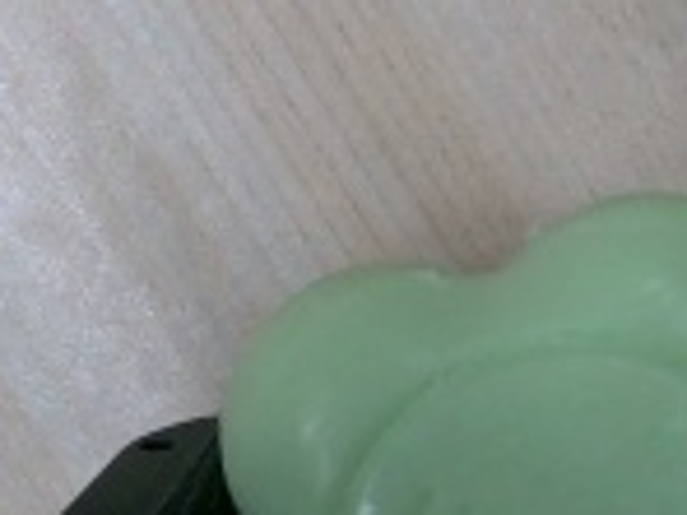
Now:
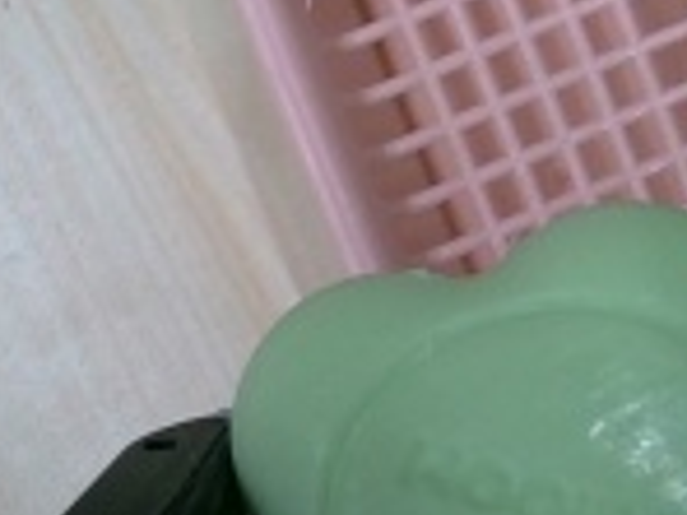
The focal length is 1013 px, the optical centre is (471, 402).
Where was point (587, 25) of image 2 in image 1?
out of view
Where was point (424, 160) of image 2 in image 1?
out of view
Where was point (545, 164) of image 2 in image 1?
out of view
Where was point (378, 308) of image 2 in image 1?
moved
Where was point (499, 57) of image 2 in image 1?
out of view
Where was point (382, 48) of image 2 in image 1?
out of view
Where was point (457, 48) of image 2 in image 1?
out of view
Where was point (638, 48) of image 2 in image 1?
out of view
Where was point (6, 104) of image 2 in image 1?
out of view
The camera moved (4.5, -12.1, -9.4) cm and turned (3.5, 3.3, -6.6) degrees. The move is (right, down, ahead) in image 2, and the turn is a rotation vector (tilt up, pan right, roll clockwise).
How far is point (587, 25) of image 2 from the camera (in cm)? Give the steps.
Same point in image 1: out of view, so can't triangulate
Depth by eye ≈ 17.4 cm
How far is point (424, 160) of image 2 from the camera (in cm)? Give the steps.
Same point in image 1: out of view, so can't triangulate
Depth by eye ≈ 17.3 cm
